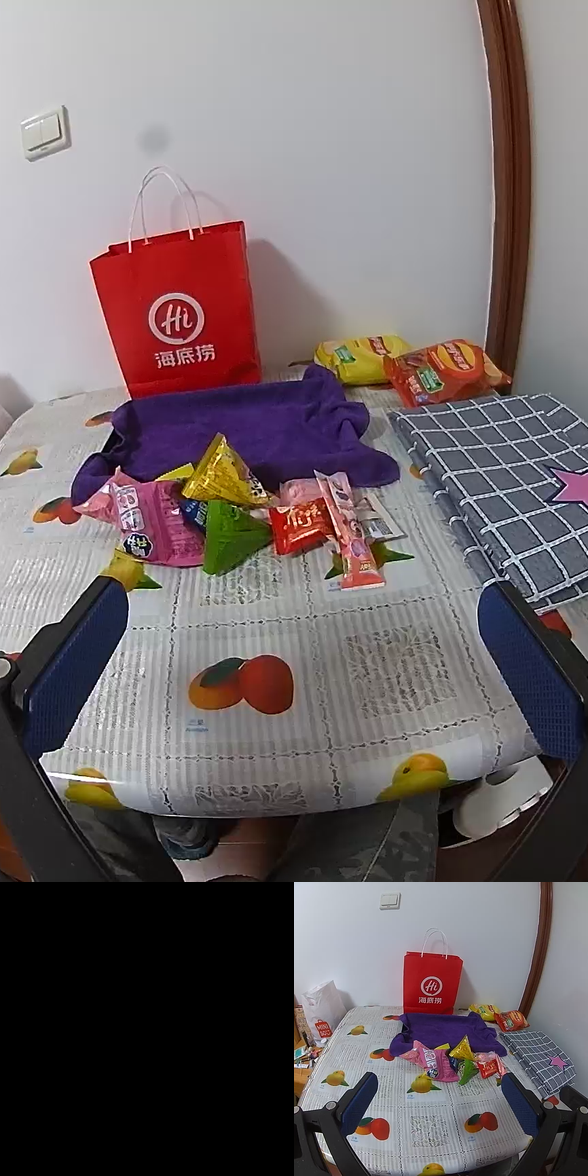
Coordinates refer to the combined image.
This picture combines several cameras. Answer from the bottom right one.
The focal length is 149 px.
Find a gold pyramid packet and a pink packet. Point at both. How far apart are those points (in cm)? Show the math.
Gold pyramid packet: pixel (463, 1050), depth ≈ 40.4 cm
Pink packet: pixel (436, 1064), depth ≈ 37.1 cm
Difference in the image plane ≈ 7.8 cm
Depth difference = 40.4 - 37.1 = 3.3 cm
Total distance = sqrt(difference in the image plane^2 + depth difference^2) = sqrt(7.8^2 + 3.3^2) = 8.5 cm
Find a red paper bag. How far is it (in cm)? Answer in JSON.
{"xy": [433, 981], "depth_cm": 56.6}
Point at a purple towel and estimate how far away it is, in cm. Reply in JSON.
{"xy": [442, 1030], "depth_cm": 59.1}
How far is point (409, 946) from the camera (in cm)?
57.7
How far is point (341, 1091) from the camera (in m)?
0.297
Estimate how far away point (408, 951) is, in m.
0.590
